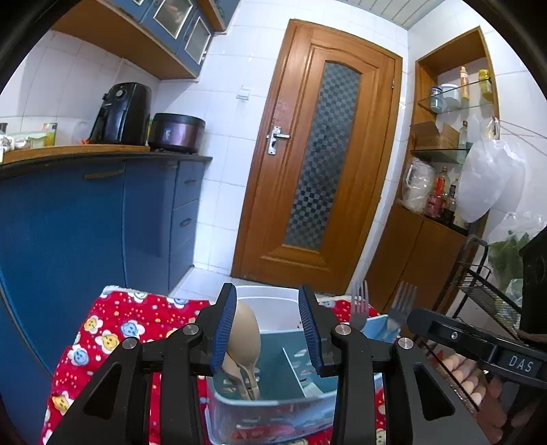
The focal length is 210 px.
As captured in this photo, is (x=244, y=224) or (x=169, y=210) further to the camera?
(x=244, y=224)

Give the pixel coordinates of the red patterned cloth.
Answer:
(113, 328)

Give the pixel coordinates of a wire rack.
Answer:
(489, 291)

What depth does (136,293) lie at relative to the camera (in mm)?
302

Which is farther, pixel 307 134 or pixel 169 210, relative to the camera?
pixel 307 134

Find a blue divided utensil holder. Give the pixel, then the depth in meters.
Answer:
(273, 397), 0.159 meters

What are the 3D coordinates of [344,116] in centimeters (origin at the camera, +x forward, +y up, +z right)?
(112.3, 74.2, 47.5)

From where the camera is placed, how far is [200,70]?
1028mm

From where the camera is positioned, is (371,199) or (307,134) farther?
(371,199)

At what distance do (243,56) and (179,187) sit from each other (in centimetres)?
97.3

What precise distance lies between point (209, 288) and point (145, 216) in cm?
73.1

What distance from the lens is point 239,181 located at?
1.29m

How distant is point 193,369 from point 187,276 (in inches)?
55.91

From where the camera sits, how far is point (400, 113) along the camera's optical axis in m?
1.07

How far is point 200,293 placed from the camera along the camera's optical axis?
1231mm

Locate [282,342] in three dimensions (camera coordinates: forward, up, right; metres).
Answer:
(0.160, -0.089, 0.011)

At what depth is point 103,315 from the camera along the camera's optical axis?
9.59 inches

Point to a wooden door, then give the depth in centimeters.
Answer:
[317,160], 122.3 centimeters

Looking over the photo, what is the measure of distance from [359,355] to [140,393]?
7.9 centimetres

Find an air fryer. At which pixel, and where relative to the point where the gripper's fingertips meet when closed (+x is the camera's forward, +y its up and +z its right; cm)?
(121, 114), offset (43.6, 49.7, -56.8)

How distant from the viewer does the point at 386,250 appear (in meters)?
1.13

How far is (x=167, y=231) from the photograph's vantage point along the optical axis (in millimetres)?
946
